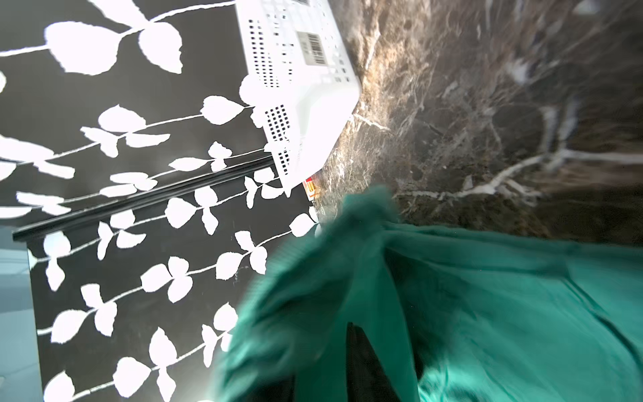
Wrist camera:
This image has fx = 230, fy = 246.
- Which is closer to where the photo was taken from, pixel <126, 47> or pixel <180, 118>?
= pixel <126, 47>
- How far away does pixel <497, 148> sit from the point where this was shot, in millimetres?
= 150
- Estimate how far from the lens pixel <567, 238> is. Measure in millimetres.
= 128
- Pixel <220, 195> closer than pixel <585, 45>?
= no
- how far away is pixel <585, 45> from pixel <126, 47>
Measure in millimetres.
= 533
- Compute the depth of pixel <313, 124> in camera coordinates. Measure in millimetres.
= 292
